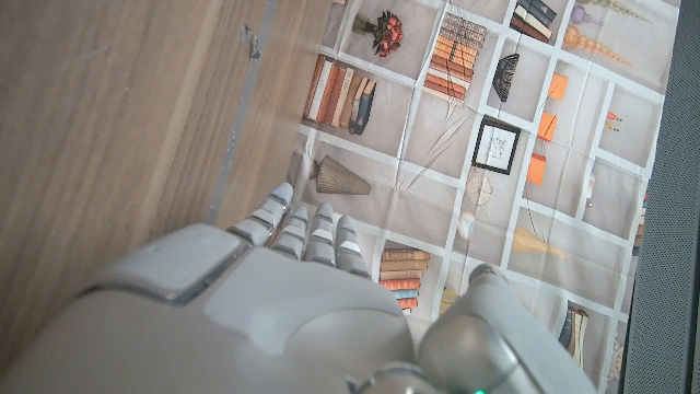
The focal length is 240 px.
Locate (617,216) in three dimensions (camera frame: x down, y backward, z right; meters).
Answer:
(0.024, -0.589, 0.637)

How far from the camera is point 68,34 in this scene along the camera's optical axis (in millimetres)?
90

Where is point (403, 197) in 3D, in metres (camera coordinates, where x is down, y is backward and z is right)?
(-0.017, -0.540, 0.108)

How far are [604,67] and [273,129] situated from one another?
792mm

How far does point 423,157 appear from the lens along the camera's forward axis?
0.547m

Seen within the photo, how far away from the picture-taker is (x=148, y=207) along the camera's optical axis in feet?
0.489

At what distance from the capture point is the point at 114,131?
0.382 feet

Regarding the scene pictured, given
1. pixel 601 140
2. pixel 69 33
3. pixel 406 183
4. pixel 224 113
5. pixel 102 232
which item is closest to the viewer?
pixel 69 33

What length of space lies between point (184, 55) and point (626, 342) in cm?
96.3

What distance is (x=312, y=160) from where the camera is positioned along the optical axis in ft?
1.711

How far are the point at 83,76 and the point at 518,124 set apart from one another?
695mm

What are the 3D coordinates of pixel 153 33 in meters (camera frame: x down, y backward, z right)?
(-0.081, -0.124, -0.103)

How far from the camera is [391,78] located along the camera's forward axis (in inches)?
21.41

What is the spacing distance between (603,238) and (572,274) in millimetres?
113

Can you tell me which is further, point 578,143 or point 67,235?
point 578,143

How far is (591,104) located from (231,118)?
79.1cm

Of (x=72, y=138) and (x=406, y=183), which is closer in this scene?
(x=72, y=138)

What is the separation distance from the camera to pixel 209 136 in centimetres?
19.5

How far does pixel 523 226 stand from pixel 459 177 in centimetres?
18.5

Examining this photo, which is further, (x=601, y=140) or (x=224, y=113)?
(x=601, y=140)

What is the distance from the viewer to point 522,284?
0.563 metres

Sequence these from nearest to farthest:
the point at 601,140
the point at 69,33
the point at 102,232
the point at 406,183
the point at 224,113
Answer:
the point at 69,33 < the point at 102,232 < the point at 224,113 < the point at 406,183 < the point at 601,140

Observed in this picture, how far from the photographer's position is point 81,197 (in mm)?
109
